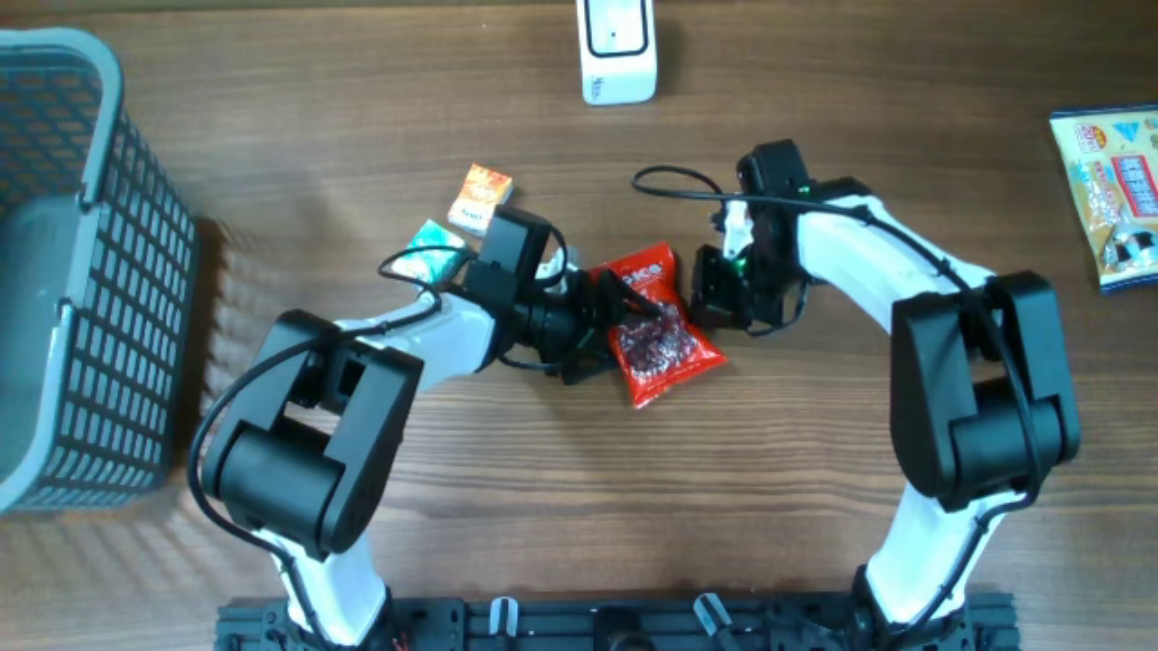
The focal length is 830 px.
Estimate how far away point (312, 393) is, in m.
0.533
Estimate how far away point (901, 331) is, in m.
0.496
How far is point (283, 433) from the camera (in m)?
0.492
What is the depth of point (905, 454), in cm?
53.1
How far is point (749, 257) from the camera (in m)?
0.799
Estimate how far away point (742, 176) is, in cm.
79.9
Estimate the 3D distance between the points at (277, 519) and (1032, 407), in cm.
45.4
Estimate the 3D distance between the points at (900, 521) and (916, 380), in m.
0.172
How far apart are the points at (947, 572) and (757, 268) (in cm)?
32.3
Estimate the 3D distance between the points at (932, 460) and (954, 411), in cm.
3.2
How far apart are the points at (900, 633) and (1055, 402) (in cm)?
26.7
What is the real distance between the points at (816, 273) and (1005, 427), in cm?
21.2
